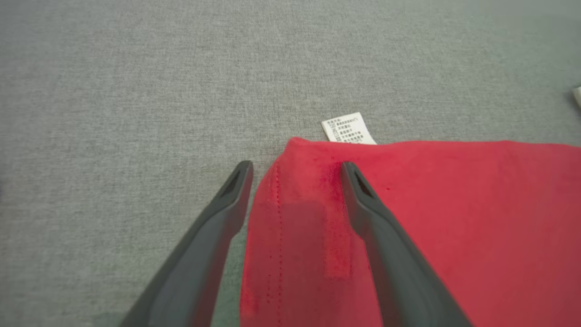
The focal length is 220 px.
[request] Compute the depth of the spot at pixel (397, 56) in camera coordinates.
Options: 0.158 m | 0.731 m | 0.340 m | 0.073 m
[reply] 0.158 m
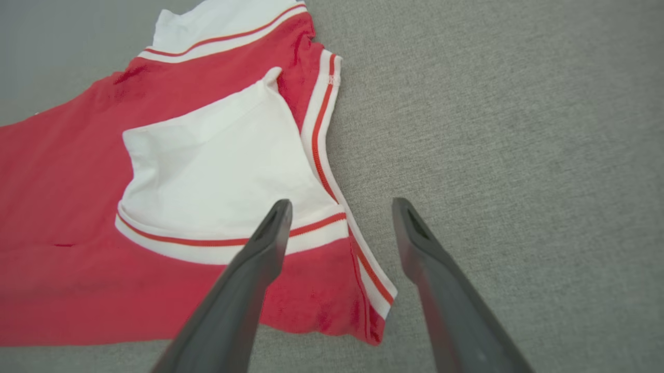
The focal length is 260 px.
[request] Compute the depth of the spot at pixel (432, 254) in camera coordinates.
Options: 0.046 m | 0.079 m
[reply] 0.079 m
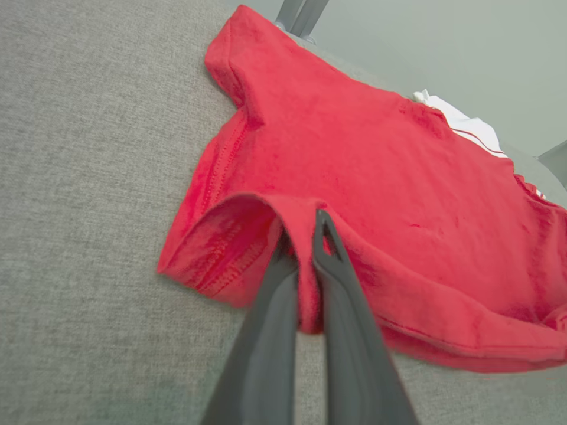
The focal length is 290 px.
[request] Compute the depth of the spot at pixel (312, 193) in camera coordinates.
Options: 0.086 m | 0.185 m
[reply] 0.185 m
